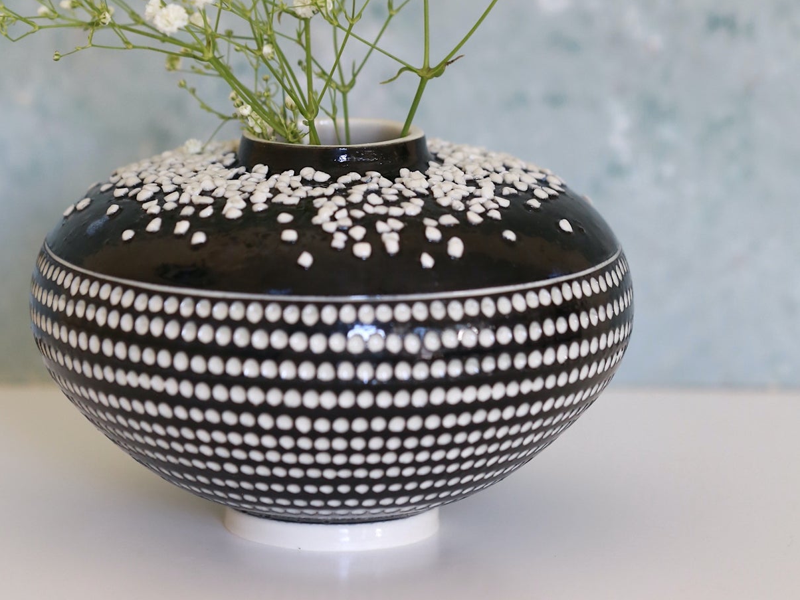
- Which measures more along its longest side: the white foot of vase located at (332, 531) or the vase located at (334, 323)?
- the vase
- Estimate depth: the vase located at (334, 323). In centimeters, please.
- about 47.5 centimetres
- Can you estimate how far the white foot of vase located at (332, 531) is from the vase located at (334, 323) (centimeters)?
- about 7.9 centimetres
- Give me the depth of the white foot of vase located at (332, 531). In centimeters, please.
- about 52.3 centimetres
